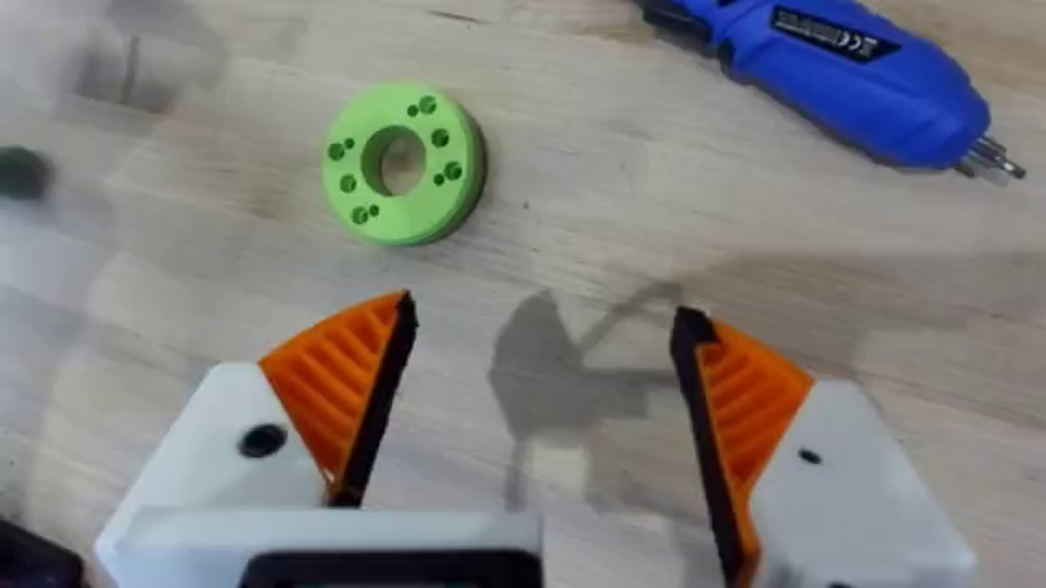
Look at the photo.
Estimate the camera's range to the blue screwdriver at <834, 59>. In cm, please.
24.4 cm
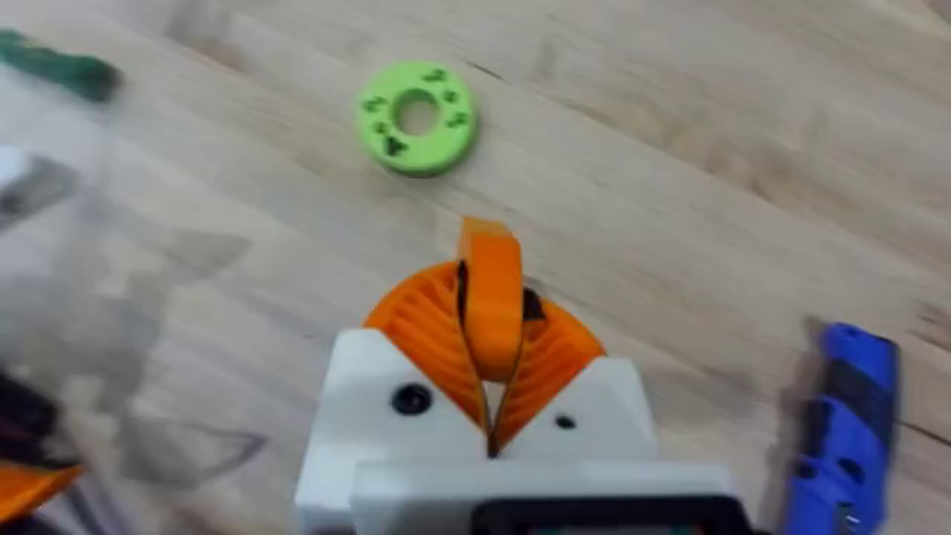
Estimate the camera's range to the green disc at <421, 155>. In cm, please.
39.8 cm
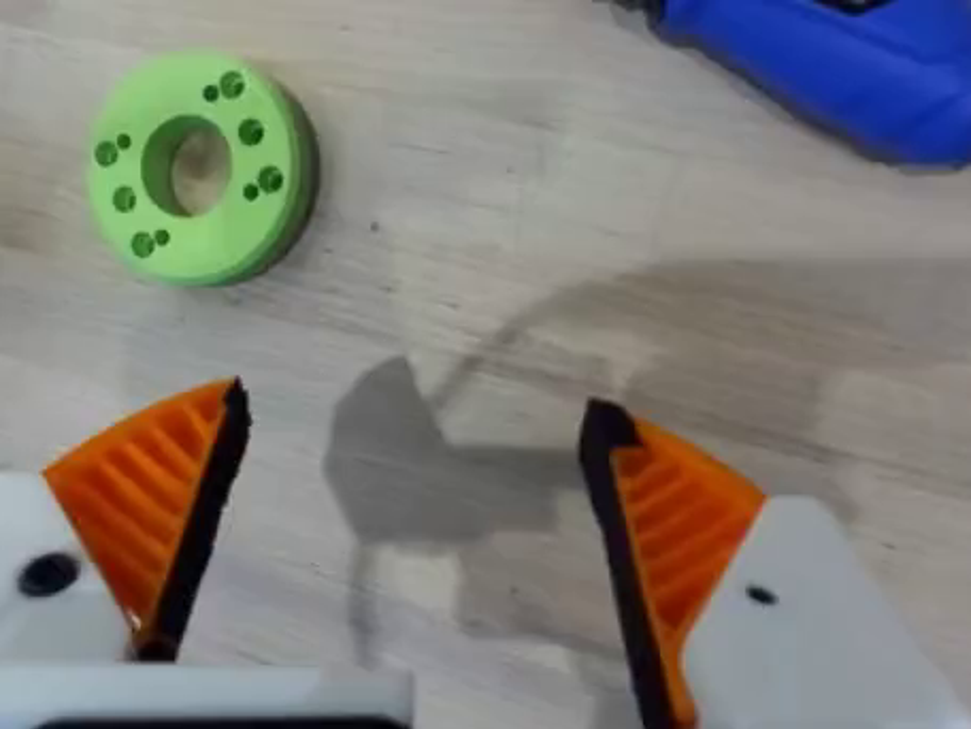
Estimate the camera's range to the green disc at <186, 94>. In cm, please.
29.1 cm
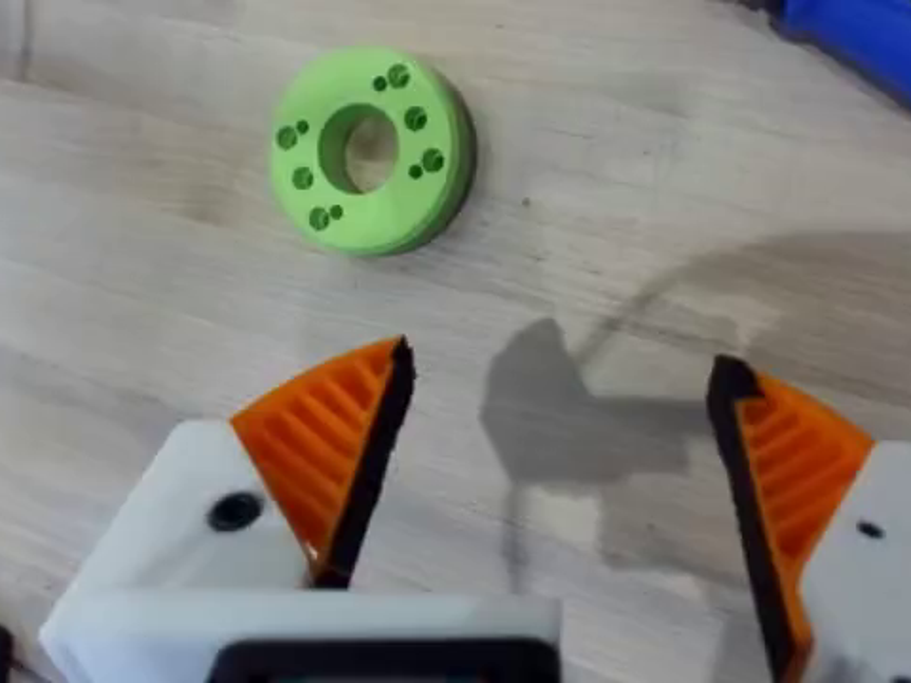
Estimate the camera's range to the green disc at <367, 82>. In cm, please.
29.0 cm
